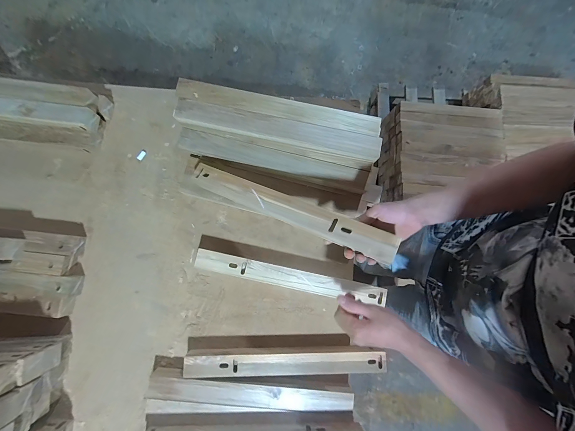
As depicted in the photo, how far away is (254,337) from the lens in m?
0.634

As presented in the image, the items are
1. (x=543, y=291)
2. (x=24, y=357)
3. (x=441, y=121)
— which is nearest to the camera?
(x=543, y=291)

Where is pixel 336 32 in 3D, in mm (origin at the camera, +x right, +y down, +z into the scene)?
(290, -1074, 1525)

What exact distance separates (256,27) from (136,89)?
1.162 m

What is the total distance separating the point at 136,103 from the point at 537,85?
5.146ft

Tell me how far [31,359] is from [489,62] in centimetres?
215.7

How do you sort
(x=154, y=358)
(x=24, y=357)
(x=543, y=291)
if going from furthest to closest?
(x=154, y=358)
(x=24, y=357)
(x=543, y=291)

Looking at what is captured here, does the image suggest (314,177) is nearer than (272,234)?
Yes

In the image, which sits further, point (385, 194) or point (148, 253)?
point (385, 194)

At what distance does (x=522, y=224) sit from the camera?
15.25 inches

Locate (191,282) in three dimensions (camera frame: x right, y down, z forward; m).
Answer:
(-0.236, 0.166, 0.642)

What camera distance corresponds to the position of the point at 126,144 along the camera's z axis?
2.245ft

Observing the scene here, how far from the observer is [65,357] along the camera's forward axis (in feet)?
1.906

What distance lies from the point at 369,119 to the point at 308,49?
123.0 centimetres

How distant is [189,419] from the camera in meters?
0.573

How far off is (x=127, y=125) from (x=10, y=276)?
0.436 metres

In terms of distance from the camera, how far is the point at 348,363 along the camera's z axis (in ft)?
1.920

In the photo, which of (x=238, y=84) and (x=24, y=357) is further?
(x=238, y=84)

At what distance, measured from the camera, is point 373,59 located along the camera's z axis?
58.61 inches

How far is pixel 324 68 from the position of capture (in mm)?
1491

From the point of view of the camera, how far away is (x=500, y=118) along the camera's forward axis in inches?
42.65

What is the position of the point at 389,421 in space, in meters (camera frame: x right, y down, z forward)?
(0.493, 0.994, 1.256)

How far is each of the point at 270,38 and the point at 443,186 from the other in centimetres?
127.2
